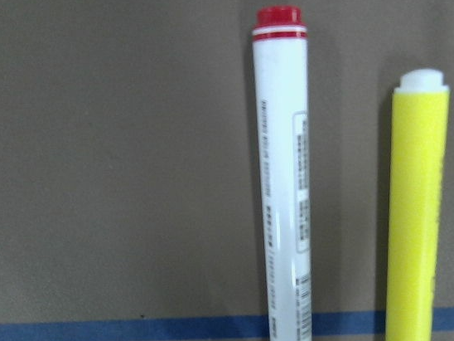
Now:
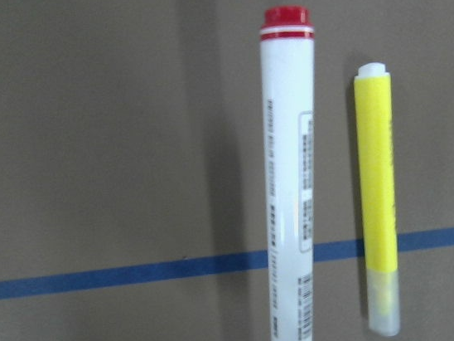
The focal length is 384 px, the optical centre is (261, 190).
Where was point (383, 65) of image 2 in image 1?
[439, 74]
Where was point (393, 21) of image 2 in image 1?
out of view
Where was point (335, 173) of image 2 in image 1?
[354, 222]
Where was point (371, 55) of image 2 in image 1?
[421, 55]
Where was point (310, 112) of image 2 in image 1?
moved
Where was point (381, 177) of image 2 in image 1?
[420, 238]
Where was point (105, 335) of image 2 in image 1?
out of view
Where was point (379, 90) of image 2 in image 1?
[430, 112]
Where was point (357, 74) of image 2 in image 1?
[399, 84]
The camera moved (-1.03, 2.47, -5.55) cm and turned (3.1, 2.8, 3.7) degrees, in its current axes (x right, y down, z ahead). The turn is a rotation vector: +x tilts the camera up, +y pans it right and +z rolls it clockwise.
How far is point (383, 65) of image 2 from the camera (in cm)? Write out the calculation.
Match in image 1: (439, 74)
Lens distortion: small
Without the rotation = (439, 74) rotated by (-3.1, -2.8, -3.7) degrees = (407, 88)
Disparity in x = 407 - 383 = 24 px
Pixels from centre = 407 - 261 = 146 px
Depth = (focal length · move right - pixels from centre · move ahead) / disparity = (384 · (-1.03) - 146 · (-5.55)) / 24 = (-395.52 - (-810.3)) / 24 = 414.78 / 24 = 17.3 cm
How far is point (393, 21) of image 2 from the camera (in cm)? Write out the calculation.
Match in image 1: out of view, so can't triangulate
Estimated depth ≈ 17.3 cm
